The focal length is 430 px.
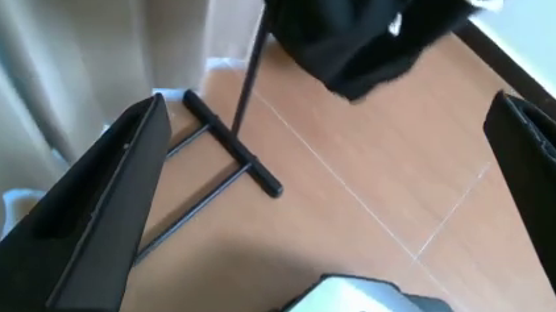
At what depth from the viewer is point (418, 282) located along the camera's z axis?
4.002ft

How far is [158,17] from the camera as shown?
2.885 ft

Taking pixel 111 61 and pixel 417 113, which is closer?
pixel 111 61

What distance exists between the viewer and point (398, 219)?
128.7cm

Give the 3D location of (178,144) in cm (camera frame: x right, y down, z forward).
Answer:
(-28.0, -3.6, 122.7)

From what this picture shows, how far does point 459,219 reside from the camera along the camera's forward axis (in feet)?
4.362

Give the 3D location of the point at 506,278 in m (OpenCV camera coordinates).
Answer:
(0.689, 0.369, 1.278)

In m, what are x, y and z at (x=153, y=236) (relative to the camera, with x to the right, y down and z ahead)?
(-0.315, 0.203, 1.123)

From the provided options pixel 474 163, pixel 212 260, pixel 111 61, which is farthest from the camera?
pixel 474 163

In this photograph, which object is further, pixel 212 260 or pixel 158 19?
pixel 212 260

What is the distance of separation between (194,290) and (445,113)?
3.327 ft

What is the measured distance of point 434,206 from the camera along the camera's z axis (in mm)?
1330

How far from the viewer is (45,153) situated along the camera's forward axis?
3.058 ft

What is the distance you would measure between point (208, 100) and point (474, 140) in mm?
920

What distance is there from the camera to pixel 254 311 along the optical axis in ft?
3.616

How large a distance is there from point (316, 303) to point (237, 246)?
330 mm

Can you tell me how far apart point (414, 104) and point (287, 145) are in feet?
1.640

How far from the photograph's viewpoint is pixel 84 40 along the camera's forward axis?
788 mm

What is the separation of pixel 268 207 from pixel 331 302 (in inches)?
15.07

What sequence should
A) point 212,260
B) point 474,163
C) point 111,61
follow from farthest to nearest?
point 474,163 → point 212,260 → point 111,61

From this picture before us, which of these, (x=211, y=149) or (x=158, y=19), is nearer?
(x=158, y=19)

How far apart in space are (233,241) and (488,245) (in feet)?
2.566

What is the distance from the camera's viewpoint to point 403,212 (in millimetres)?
1300
